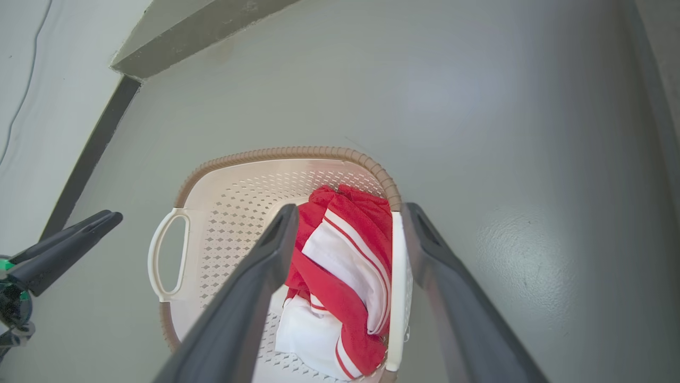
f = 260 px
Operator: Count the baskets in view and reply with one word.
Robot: One
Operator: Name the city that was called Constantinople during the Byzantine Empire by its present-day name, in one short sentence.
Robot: Constantinople is known today as Istanbul.
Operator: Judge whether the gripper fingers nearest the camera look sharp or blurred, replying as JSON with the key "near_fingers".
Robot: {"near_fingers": "blurred"}
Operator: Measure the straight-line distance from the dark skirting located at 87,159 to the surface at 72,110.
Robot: Approximately 163 millimeters.
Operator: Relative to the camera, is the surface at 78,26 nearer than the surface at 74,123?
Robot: yes
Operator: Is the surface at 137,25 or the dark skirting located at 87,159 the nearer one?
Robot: The surface at 137,25 is closer.
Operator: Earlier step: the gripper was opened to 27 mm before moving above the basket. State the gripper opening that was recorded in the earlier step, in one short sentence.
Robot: The gripper was opened to 27 mm.
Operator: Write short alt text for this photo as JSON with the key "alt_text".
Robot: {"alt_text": "Top-down view of red and white fabric in a pale plastic basket on a grey floor, with dark gripper fingers in front"}
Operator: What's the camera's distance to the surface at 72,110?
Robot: The camera is 678 millimeters from the surface at 72,110.
